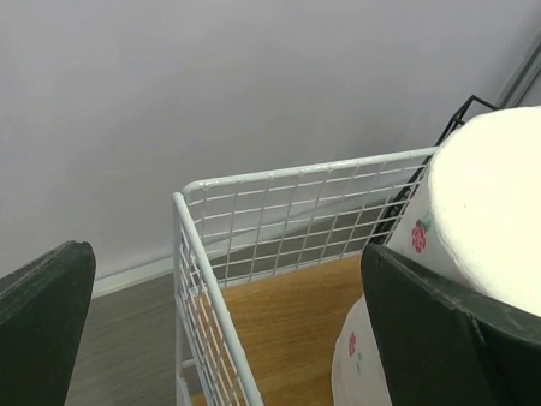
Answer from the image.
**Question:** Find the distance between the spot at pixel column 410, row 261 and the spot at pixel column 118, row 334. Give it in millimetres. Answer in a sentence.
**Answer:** Measured in 3D, the distance from the spot at pixel column 410, row 261 to the spot at pixel column 118, row 334 is 585mm.

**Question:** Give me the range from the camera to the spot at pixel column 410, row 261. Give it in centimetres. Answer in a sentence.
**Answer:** The spot at pixel column 410, row 261 lies at roughly 12.3cm from the camera.

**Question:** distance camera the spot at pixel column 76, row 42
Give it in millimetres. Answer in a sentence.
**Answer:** The z-distance from the camera to the spot at pixel column 76, row 42 is 418mm.

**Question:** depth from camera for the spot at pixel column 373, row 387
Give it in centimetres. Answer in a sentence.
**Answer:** The range from the camera to the spot at pixel column 373, row 387 is 16.1cm.

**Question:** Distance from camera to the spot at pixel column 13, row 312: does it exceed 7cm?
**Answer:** yep

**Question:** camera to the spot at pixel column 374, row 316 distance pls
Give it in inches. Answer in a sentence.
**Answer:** The camera is separated from the spot at pixel column 374, row 316 by 5.5in.

